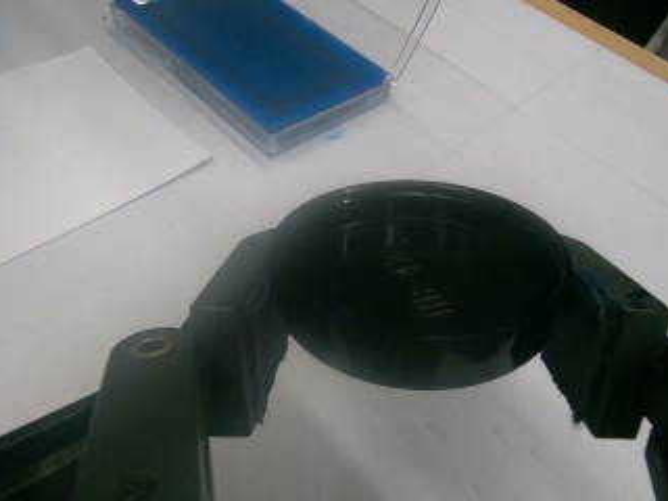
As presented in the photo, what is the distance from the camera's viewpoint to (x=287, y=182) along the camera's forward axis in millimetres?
211

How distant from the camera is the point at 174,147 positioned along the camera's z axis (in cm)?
21.4

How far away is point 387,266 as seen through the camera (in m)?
0.088

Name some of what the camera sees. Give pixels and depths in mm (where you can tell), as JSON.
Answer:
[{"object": "shallow clear case", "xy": [274, 134]}, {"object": "black round cap", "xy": [420, 282], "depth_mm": 84}]

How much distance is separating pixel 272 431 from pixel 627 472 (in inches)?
4.86

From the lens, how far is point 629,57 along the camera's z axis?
389 millimetres

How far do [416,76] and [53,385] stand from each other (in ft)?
0.808

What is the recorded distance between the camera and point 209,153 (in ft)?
0.704

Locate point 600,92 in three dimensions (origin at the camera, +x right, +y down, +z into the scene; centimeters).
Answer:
(18.9, -11.2, 30.5)

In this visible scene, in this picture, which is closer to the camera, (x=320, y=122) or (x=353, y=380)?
(x=353, y=380)

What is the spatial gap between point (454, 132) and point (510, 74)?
0.091 metres

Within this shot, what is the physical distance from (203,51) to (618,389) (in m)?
0.238

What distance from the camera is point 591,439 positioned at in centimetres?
15.5

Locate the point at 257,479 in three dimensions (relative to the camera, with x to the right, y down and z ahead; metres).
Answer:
(-0.022, 0.068, 0.136)

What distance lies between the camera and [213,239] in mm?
186

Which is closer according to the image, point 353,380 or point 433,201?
point 433,201

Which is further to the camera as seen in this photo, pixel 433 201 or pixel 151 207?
pixel 151 207

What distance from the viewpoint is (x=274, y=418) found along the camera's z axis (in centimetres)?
14.7
